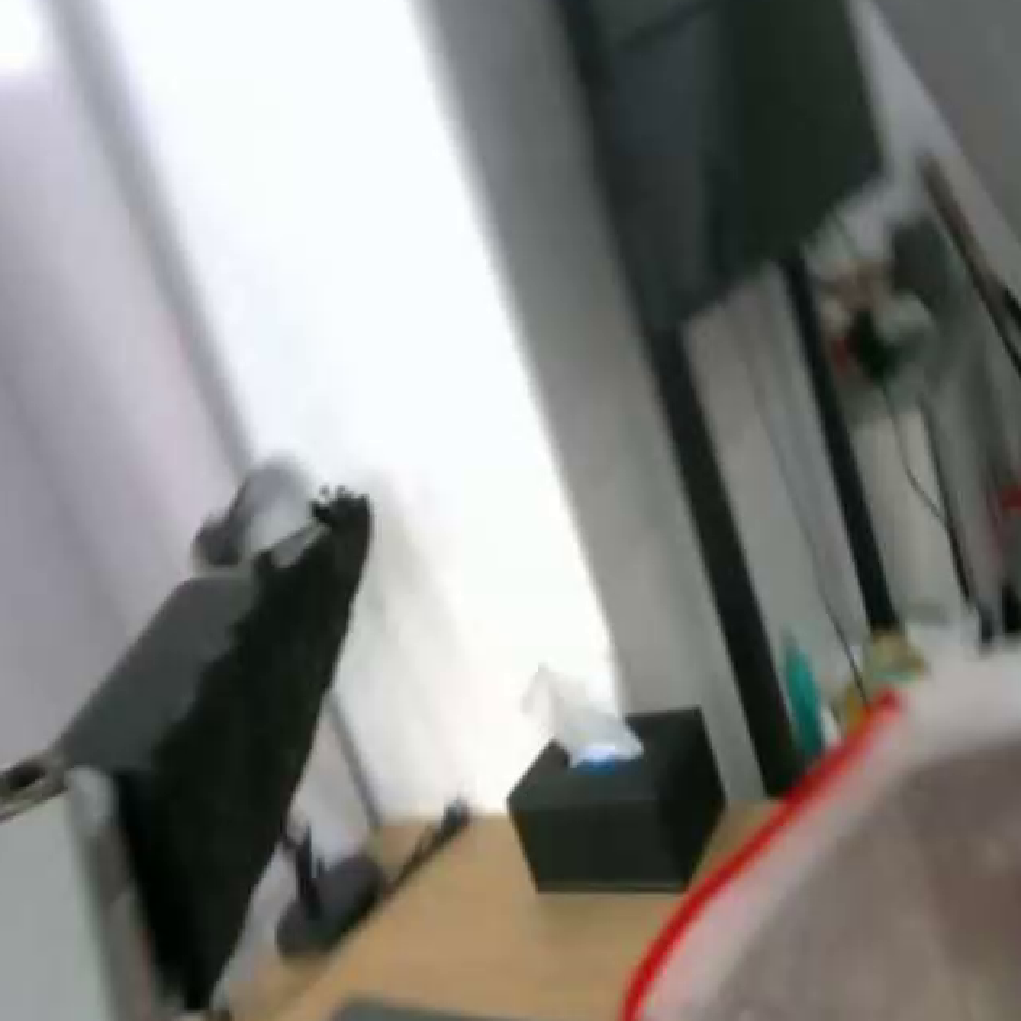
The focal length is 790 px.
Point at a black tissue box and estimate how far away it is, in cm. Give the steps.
Location: (624, 812)
Edges: (518, 838), (721, 784)
Apparent size = sqrt((721 - 518)^2 + (838 - 784)^2) = 210 px
True size ≈ 23.0 cm
Depth = focal length * true size / apparent size = 790 * 23.0 / 210 = 86.5 cm
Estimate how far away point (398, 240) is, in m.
0.917
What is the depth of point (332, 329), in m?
1.021
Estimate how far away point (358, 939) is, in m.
0.929
